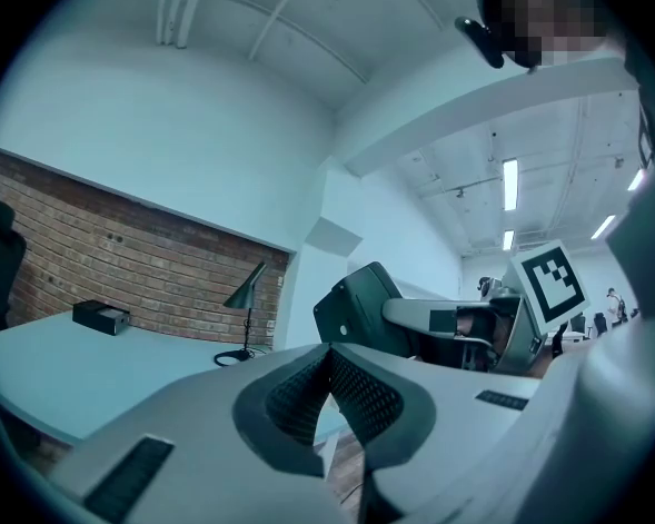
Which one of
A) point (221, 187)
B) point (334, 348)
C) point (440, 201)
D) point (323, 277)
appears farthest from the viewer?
point (440, 201)

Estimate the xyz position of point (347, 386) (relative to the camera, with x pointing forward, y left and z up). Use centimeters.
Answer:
(8.3, -1.1, -7.2)

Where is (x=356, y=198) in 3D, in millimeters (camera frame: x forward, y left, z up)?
(1200, -217, 477)

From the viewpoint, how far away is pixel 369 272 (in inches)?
8.07

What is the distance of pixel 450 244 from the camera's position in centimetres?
381.2

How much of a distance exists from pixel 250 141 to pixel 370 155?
2.722 ft

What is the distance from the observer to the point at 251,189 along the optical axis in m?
0.93

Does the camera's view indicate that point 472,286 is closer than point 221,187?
No

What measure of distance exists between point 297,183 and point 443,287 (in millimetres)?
3333

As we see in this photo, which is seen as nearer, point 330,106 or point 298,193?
point 298,193

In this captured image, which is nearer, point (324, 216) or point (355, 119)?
point (324, 216)

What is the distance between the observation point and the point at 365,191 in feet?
5.38

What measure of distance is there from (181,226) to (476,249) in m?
6.21

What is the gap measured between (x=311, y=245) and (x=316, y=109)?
4.683 feet

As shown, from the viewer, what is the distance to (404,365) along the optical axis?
7.4 centimetres

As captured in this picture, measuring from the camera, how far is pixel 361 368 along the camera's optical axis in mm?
75

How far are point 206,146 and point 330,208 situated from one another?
0.87 metres

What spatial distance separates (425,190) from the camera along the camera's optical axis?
2521mm

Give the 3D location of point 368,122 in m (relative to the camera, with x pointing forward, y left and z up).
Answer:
(1.031, -0.311, 1.054)

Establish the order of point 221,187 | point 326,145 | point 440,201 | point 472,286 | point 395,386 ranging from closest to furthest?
point 395,386, point 221,187, point 326,145, point 440,201, point 472,286

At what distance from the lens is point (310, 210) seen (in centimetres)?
108.4

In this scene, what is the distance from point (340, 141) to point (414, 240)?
5.486ft

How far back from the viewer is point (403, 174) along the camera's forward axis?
2300 millimetres
